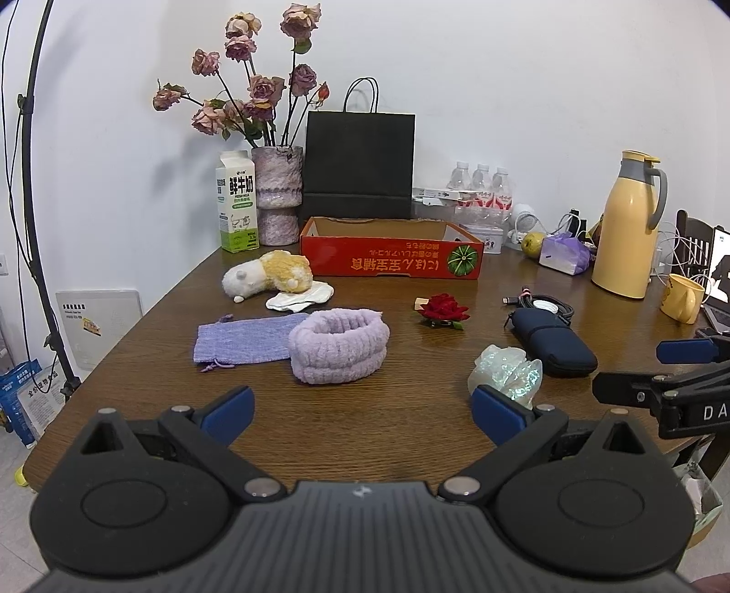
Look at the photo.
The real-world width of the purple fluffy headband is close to 3 in.
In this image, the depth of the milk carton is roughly 27 in.
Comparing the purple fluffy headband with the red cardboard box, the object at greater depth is the red cardboard box.
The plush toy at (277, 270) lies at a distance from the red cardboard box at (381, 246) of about 7 in.
